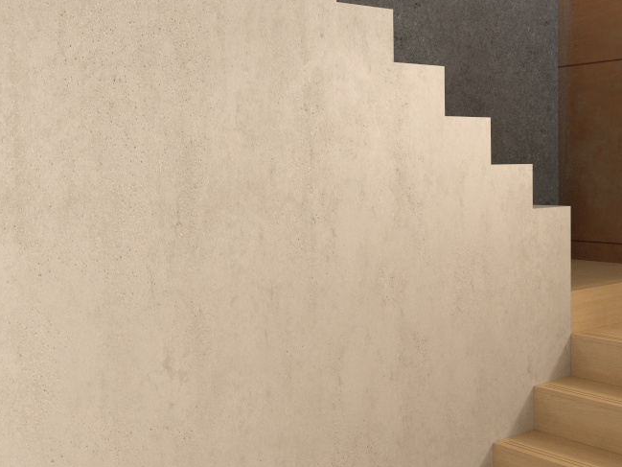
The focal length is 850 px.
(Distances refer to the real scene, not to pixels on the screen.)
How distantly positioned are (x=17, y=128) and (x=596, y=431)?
236 cm

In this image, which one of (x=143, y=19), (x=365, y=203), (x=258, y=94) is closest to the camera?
(x=143, y=19)

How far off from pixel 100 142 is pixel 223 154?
15.3 inches

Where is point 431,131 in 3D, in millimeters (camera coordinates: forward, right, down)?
(3043, 434, -366)

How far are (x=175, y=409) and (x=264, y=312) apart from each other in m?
0.40

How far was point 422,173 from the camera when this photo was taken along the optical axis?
302cm

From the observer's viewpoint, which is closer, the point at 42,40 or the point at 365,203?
the point at 42,40

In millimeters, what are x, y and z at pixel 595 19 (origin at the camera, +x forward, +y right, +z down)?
(4530, 1532, -1150)

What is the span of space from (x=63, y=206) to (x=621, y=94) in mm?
3240

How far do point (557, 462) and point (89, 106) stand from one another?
2.06 meters

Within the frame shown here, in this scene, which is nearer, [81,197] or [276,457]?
[81,197]

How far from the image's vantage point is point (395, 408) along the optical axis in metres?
3.00

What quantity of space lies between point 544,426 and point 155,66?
2136mm

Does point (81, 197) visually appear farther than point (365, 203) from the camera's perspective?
No

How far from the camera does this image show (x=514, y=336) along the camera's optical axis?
3378 millimetres

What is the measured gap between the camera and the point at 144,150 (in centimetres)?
237

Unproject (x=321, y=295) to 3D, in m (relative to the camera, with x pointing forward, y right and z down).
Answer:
(2.78, 0.03, 0.20)

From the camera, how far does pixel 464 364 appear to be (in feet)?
10.5

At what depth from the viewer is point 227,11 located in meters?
2.50

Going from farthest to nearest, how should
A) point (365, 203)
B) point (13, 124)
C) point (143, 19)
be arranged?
point (365, 203) → point (143, 19) → point (13, 124)

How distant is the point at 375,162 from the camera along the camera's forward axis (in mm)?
2886

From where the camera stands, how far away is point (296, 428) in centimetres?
274

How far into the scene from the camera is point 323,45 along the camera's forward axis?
8.94 feet
